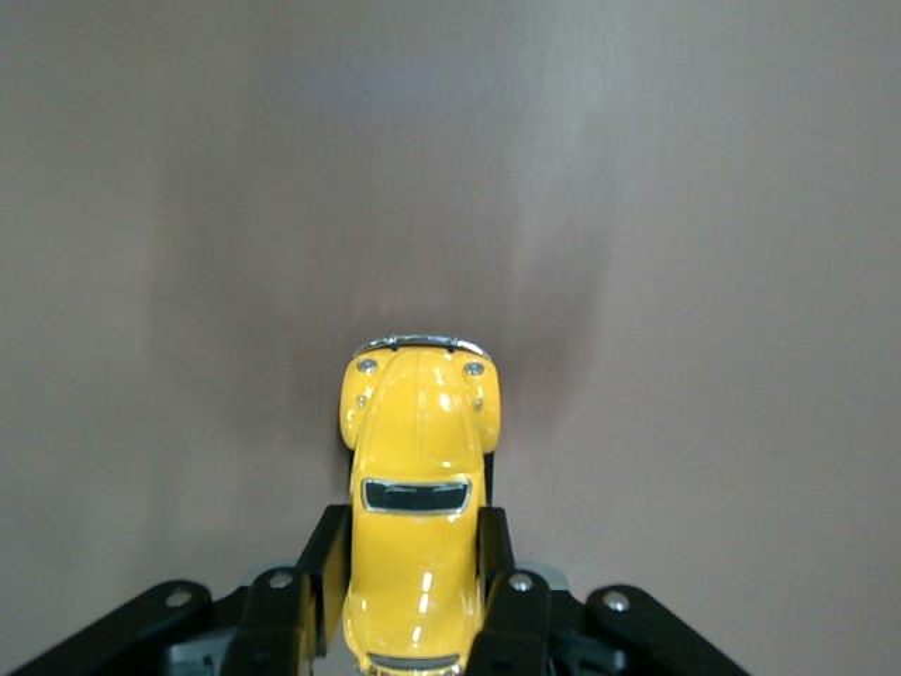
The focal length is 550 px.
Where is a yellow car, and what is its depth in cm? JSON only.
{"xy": [418, 493], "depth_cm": 14.1}
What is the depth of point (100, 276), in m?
0.16
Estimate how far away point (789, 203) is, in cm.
16.8
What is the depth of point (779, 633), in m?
0.18
